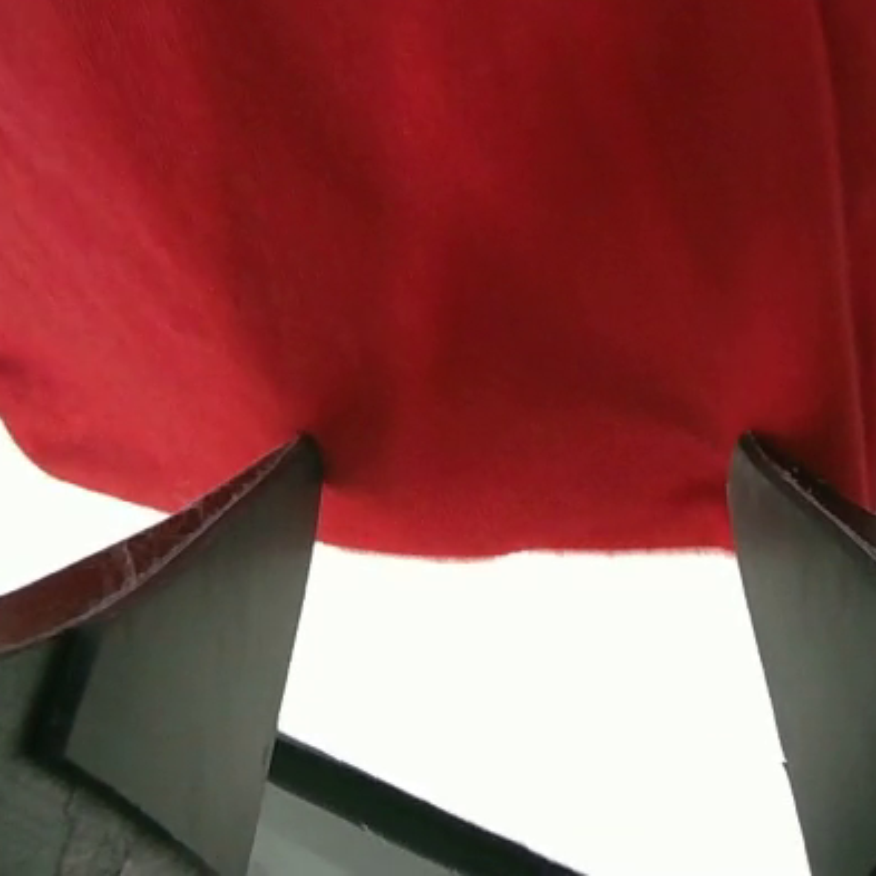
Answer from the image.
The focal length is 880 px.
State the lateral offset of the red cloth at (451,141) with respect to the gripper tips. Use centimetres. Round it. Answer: 1 cm to the left to line up with the red cloth at (451,141).
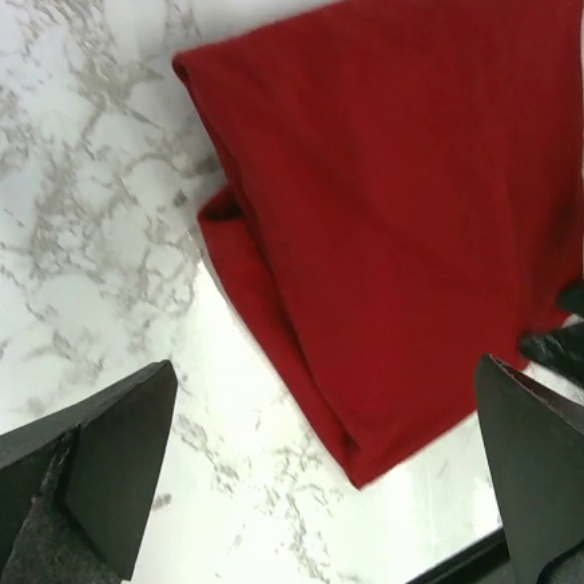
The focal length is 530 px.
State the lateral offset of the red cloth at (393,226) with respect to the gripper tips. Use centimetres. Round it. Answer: 3 cm to the right to line up with the red cloth at (393,226).
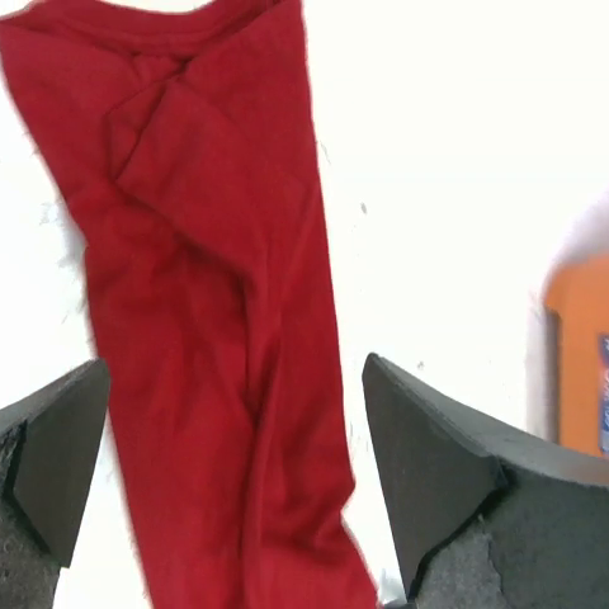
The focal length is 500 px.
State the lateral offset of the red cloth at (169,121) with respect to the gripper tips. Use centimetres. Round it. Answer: 5 cm to the left to line up with the red cloth at (169,121).
